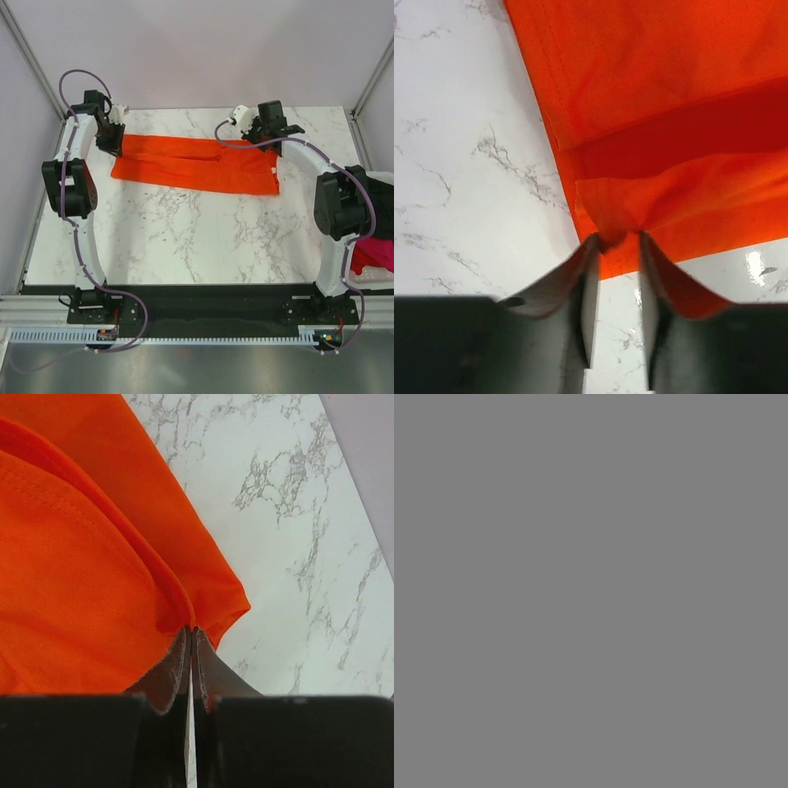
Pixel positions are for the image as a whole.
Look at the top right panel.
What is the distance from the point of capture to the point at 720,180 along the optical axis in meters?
0.176

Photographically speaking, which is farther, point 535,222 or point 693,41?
point 535,222

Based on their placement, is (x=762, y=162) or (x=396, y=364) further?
(x=762, y=162)

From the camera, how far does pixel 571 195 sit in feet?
0.670

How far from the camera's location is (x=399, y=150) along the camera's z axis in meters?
0.196

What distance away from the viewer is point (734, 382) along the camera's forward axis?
4.2cm

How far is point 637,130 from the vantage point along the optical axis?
7.00 inches

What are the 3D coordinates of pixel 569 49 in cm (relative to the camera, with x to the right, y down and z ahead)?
(-1.1, -7.5, 16.4)

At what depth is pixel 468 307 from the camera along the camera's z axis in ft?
0.130

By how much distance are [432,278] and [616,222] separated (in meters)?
0.160

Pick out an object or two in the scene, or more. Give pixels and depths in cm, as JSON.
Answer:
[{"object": "orange t-shirt", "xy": [698, 82], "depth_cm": 16.8}]

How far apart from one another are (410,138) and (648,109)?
0.448 feet

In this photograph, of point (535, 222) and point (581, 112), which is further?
point (535, 222)

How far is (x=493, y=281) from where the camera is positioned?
0.240 metres

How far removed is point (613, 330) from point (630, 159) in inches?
6.17

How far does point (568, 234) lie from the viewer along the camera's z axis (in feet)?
0.730

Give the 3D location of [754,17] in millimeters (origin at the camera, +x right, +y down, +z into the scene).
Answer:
(82, -91, 155)

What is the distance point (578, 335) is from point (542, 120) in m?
0.125
